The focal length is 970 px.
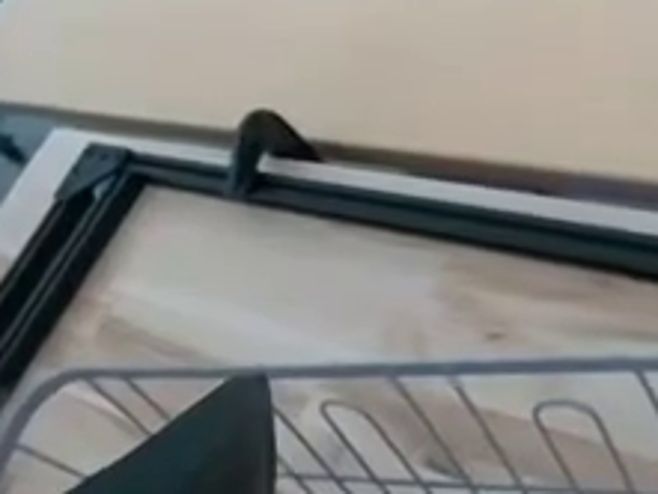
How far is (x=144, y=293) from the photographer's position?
753 mm

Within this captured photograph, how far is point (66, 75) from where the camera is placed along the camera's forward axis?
107.7 centimetres

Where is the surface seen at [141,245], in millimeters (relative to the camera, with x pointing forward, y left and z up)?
(791, 150, 1)

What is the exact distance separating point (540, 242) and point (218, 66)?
0.453 meters

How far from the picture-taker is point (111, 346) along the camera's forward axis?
2.421 ft

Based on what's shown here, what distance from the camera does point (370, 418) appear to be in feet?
1.862

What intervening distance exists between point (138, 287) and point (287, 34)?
0.918 ft

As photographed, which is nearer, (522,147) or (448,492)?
(448,492)

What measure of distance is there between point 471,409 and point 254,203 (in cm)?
27.8

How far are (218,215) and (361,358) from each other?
21.2 centimetres

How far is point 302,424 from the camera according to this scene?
597 mm

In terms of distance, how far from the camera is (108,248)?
2.671 ft

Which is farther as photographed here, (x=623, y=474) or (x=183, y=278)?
(x=183, y=278)

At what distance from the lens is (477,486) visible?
1.644 ft

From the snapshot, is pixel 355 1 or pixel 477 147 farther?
pixel 355 1

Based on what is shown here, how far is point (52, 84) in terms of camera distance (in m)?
1.080

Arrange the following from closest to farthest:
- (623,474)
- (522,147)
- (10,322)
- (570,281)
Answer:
(623,474)
(570,281)
(522,147)
(10,322)

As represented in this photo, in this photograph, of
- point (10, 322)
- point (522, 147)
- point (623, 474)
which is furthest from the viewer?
point (10, 322)

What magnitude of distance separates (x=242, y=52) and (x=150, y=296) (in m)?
0.277

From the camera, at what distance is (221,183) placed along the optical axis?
2.482 ft

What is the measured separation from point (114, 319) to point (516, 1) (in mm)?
396

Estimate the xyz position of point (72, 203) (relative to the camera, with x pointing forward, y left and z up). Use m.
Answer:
(0.845, 0.218, 0.037)

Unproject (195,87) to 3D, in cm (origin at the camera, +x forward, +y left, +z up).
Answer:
(91.8, 12.4, 14.9)
